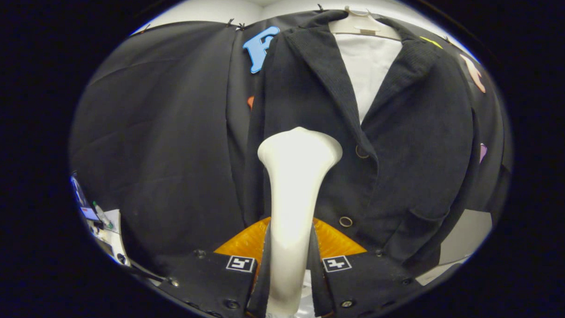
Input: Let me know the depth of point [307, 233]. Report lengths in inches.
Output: The camera is 4.2in from point [307, 233].
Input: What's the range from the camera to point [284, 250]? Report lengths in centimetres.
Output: About 9.4cm from the camera.
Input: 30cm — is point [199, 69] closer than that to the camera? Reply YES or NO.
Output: NO
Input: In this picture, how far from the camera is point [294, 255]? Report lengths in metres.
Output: 0.090m from the camera.
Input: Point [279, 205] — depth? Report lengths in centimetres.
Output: 11.9cm.
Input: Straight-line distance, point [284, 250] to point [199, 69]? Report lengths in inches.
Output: Roughly 37.4in in a straight line.
